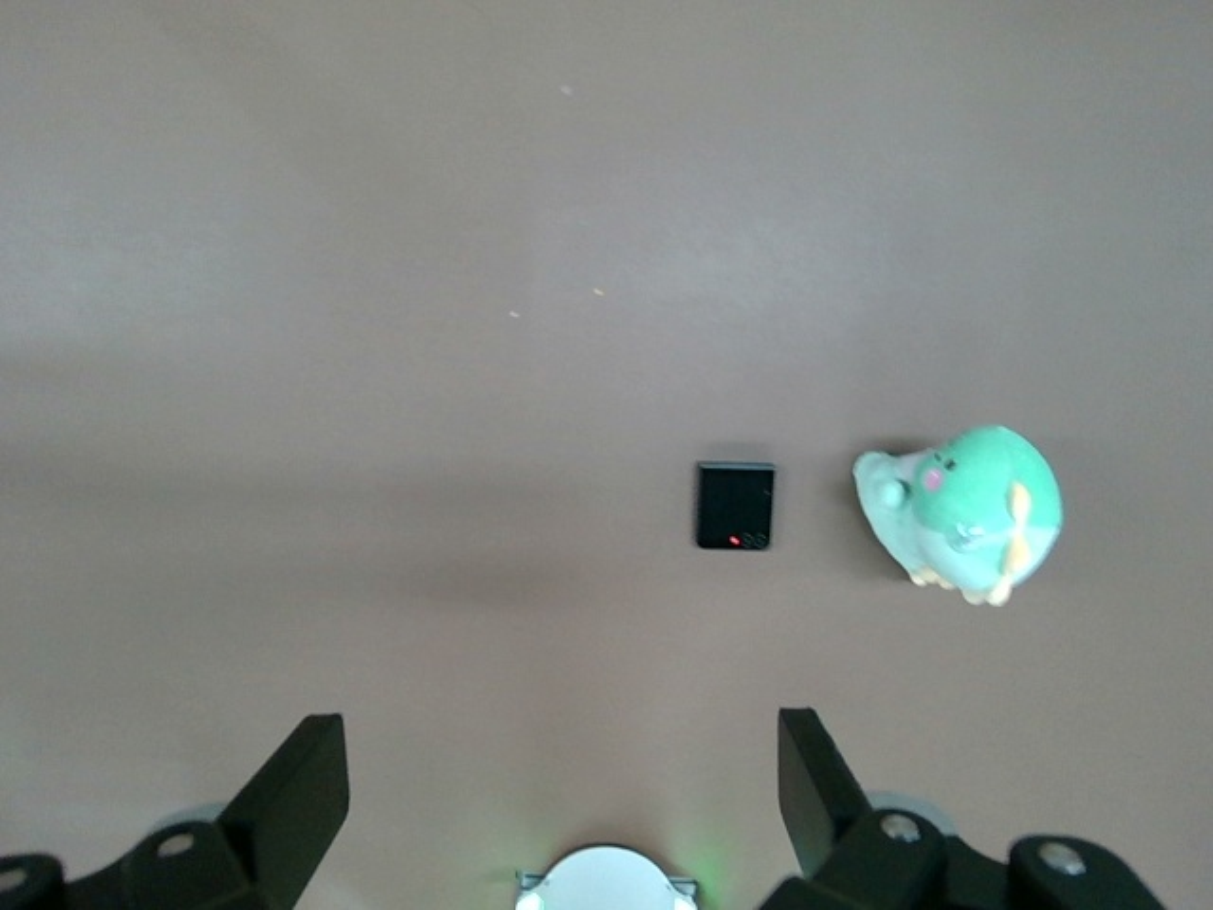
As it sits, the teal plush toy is 17.9 centimeters tall.
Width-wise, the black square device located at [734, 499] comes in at 7.0 centimeters.
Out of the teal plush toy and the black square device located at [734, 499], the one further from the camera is the black square device.
